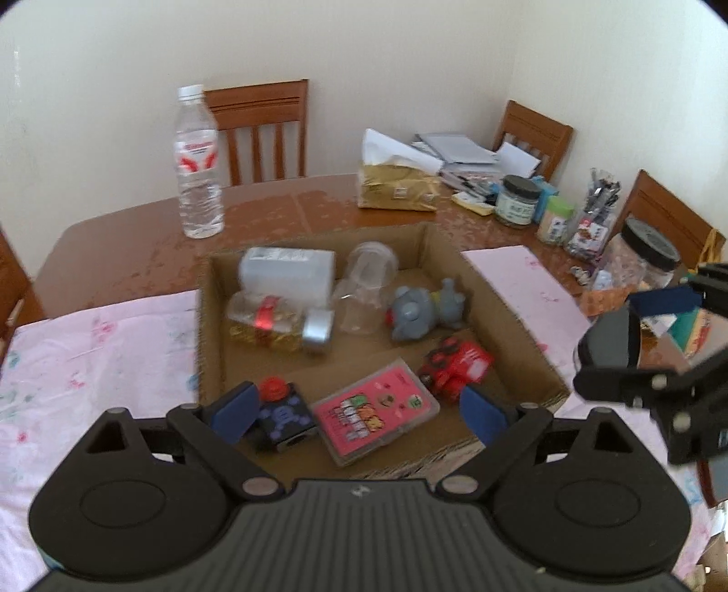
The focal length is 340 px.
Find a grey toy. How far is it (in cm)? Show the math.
Location: (418, 311)
Edges: (391, 316), (464, 302)
Size in pixels = √((464 − 391)² + (316 − 302)²) = 74 px
Physical size ≈ 6.9 cm
Distance = focal length × physical size ÷ size in pixels = 340 × 6.9 ÷ 74 = 31.7 cm
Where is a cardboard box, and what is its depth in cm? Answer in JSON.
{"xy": [522, 375], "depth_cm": 25.8}
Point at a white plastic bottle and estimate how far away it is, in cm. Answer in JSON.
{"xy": [195, 140], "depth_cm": 35.8}
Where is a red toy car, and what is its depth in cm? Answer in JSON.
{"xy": [458, 362], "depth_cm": 26.4}
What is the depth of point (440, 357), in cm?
26.4
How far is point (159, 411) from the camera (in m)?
0.250
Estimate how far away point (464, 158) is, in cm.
111.1
